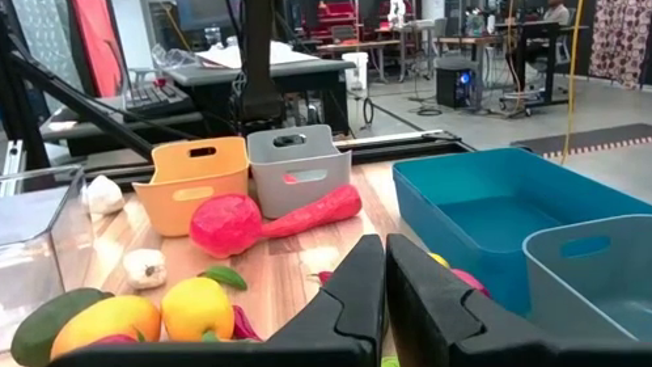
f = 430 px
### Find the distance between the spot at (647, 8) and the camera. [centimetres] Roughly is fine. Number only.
513

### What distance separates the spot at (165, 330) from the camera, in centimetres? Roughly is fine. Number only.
34

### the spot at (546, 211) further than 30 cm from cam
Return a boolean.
True

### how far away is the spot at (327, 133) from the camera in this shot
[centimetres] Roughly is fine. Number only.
71

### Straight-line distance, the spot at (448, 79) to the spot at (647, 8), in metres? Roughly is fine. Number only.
2.66

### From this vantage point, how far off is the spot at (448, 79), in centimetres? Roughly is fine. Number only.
530

